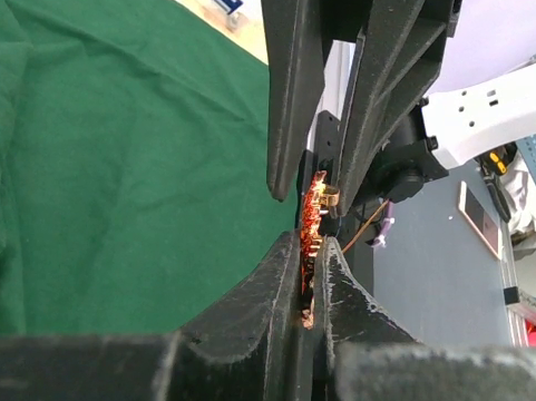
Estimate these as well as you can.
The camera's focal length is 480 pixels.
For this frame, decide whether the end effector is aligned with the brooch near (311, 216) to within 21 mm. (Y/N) Y.
